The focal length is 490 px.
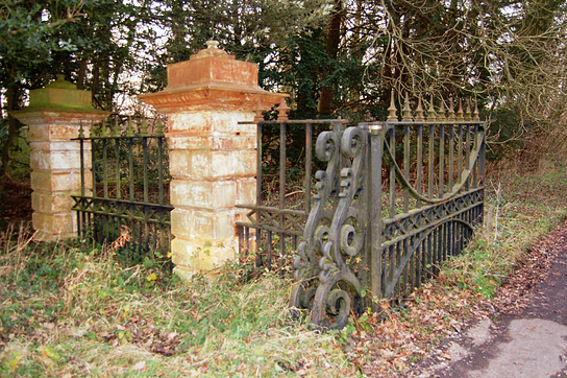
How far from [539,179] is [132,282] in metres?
10.9

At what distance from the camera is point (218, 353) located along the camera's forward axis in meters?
3.37

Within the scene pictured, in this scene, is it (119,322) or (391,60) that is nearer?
(119,322)

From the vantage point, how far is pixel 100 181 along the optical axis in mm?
10694

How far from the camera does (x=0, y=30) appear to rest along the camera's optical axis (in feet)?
16.8

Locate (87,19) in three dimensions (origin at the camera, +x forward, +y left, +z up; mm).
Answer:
(6932, 2836, 2445)

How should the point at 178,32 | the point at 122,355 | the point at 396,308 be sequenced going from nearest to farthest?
1. the point at 122,355
2. the point at 396,308
3. the point at 178,32

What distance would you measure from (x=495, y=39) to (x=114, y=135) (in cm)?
840

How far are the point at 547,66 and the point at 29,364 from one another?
10.7 metres

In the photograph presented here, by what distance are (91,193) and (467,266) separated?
5.11 m

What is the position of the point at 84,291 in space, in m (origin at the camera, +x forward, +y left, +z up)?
(4.24, 1.74, -0.90)

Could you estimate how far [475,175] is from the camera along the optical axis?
24.1 feet

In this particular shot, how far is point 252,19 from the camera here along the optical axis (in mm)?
8291

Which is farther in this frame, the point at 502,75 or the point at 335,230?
the point at 502,75

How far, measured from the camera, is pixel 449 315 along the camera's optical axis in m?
4.83

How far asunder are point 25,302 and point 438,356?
135 inches

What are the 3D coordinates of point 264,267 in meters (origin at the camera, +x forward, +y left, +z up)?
(4.80, 0.19, -0.77)

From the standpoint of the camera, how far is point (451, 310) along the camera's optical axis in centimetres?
498

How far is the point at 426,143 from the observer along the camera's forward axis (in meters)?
12.9

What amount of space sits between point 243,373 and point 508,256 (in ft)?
14.9

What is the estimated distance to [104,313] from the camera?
400 centimetres

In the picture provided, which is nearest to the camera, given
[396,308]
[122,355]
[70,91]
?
[122,355]

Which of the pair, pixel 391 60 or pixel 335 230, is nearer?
pixel 335 230
